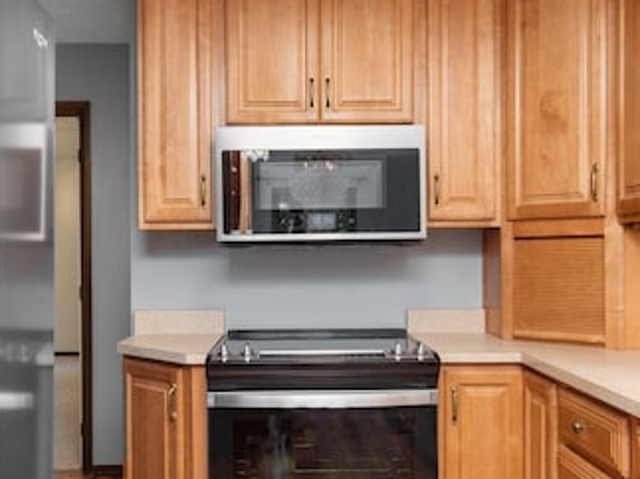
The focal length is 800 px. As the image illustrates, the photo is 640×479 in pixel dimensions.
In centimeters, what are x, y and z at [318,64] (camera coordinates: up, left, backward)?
(65, 1, -297)

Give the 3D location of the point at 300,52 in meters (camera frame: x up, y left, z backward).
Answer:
(0.70, 0.07, -2.97)

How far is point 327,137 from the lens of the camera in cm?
288

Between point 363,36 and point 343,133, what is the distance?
0.39m

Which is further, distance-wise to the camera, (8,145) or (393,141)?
(393,141)

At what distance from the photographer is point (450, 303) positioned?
3317mm

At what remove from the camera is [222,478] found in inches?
101

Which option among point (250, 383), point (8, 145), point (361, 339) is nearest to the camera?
point (8, 145)

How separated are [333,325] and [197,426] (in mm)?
872

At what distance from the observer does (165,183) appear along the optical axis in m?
2.96

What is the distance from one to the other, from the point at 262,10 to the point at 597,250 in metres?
1.48

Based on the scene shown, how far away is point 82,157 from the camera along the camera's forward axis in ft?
14.8

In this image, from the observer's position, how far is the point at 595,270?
8.99 ft

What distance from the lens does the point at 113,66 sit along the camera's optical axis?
449cm

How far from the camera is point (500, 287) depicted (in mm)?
3071

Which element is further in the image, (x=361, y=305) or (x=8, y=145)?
(x=361, y=305)

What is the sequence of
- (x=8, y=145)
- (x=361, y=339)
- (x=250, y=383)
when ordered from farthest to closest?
(x=361, y=339)
(x=250, y=383)
(x=8, y=145)

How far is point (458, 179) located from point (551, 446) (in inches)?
41.1

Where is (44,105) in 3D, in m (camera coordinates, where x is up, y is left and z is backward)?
(0.25, 0.52, -1.48)

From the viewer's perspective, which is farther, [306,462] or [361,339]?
[361,339]

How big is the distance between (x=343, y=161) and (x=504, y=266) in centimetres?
74

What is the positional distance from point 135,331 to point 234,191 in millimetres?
843

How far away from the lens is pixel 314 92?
2.97 meters
